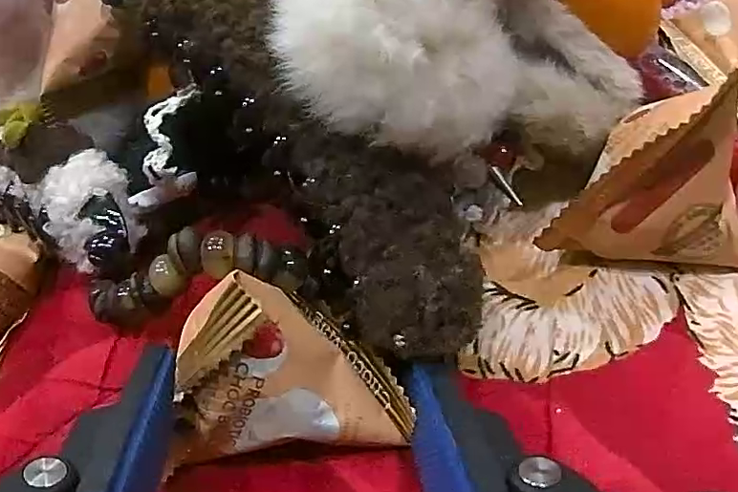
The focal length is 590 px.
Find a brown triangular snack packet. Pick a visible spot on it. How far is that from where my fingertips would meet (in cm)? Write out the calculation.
Where the fingertips would meet: pixel (293, 371), depth ≈ 12.9 cm
Brown triangular snack packet: pixel (266, 369), depth ≈ 10.7 cm
Ahead = object depth - fingertip depth = 10.7 - 12.9 = -2.2 cm
Right of the fingertips ≈ -0.5 cm
Down from the fingertips ≈ -0.7 cm
Total distance = √(ahead² + right² + down²) = √((-2.2)² + (-0.5)² + (-0.7)²) = 2.4 cm
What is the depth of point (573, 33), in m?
0.129
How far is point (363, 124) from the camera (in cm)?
11.4
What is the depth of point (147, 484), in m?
0.084
